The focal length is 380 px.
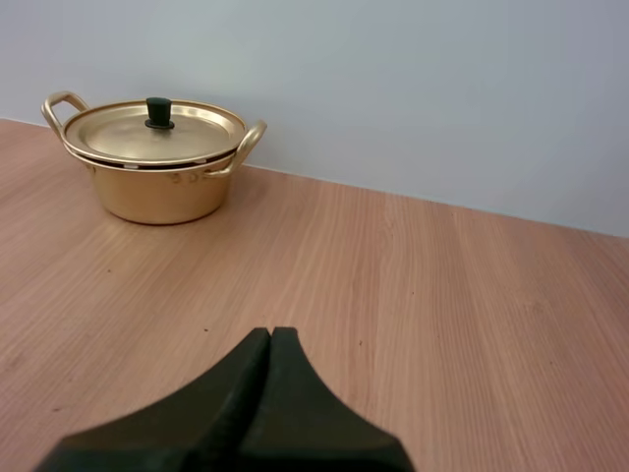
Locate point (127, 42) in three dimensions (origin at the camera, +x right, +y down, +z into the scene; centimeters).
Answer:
(-22.1, -23.0, 43.9)

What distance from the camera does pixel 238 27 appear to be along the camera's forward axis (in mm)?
408

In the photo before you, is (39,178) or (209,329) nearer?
(209,329)

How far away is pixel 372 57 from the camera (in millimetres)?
402

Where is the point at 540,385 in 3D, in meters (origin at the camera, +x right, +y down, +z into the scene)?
(0.158, 0.104, 0.268)

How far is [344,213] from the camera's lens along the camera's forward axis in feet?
1.403

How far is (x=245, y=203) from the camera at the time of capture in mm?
422

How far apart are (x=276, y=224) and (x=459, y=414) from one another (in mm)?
239

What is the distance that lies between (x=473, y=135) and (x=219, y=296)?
0.327 m

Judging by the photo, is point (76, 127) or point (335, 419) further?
point (76, 127)

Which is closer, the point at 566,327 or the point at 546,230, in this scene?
the point at 566,327

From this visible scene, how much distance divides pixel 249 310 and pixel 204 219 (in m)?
0.133

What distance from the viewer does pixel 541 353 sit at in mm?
293

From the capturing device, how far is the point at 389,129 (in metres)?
0.442

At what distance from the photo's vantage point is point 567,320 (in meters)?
0.329

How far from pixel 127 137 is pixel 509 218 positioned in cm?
43.4

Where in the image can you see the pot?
[157, 172]

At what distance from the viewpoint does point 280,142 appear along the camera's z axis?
47.5cm
